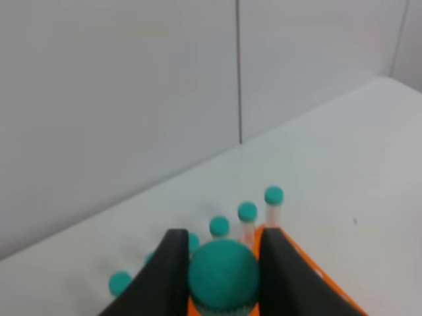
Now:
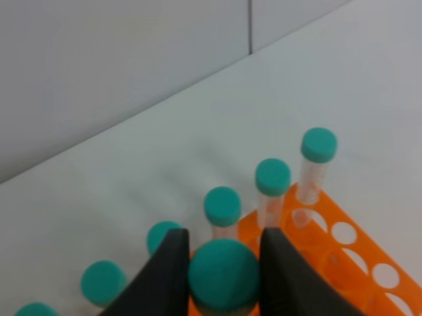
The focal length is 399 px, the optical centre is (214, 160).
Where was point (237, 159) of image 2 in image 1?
[230, 211]
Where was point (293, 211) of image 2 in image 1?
hidden
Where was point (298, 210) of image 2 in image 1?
hidden
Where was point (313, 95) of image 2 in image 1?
[281, 170]
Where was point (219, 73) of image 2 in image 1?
[219, 155]
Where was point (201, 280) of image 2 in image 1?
moved
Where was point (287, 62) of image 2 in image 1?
[265, 148]
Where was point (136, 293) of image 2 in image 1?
on the gripper
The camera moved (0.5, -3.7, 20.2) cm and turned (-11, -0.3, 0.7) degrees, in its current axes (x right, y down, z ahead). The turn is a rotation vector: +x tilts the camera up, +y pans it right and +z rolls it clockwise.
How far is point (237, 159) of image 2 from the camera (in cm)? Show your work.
Match in image 1: (230, 211)
Lens distortion: small
With the camera's turn undone = (230, 211) rotated by (11, 0.3, -0.7) degrees = (232, 134)
Parallax in y = 134 - 159 = -25 px
Pixels from centre = 134 - 160 = -26 px
Depth = (focal length * move down - pixels from centre * move ahead) / parallax = (399 * (-3.7) - (-26) * 20.2) / (-25) = (-1476.3 - (-525.2)) / (-25) = -951.1 / (-25) = 38.0 cm
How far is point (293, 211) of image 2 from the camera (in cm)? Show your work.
Match in image 1: hidden, so can't triangulate
Depth ~ 28.4 cm
